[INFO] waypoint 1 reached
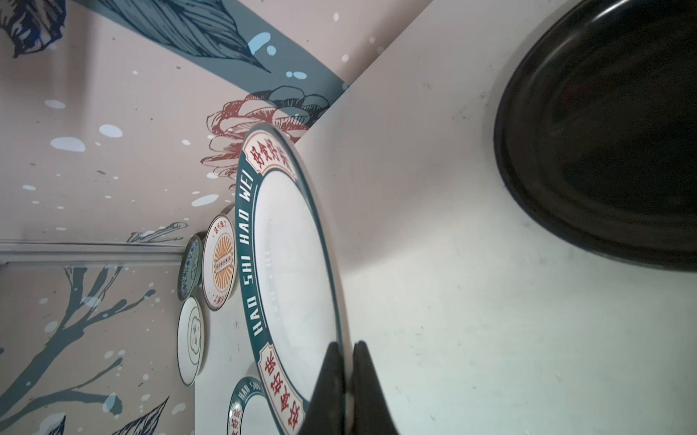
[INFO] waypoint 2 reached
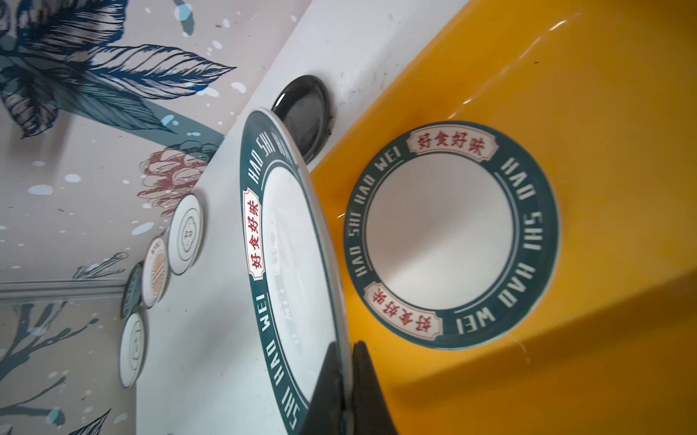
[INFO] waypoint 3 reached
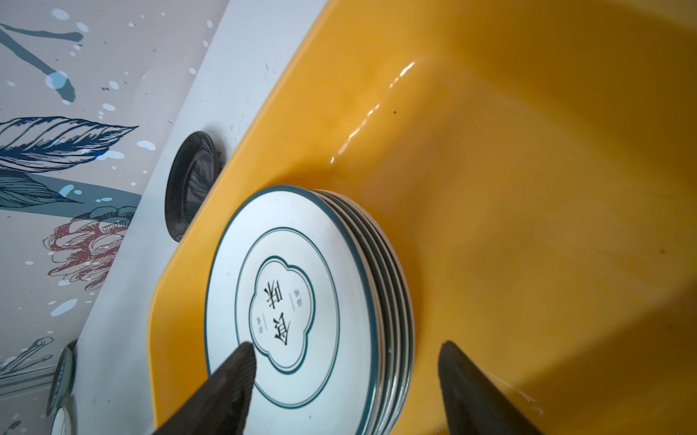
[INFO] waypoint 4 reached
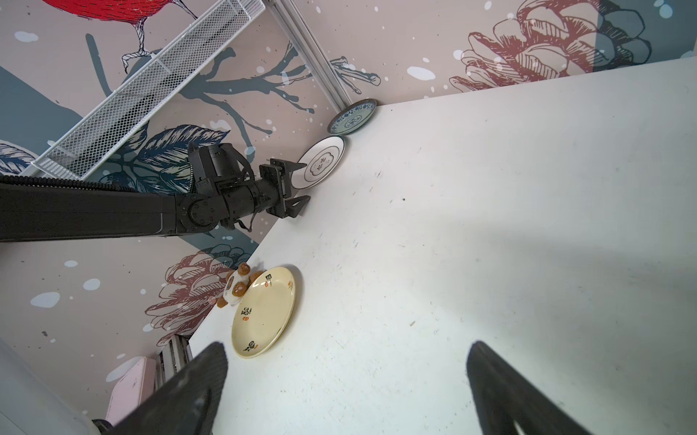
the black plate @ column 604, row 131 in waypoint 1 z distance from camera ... 14 cm.
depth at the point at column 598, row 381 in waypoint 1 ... 14 cm.
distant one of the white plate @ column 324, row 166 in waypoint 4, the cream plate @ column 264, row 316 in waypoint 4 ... The white plate.
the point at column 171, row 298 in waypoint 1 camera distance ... 64 cm.
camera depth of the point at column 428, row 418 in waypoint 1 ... 20 cm.
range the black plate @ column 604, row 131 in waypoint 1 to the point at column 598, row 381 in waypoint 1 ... 13 cm.
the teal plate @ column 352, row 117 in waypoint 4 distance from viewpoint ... 68 cm.
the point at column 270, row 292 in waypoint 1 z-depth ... 20 cm.
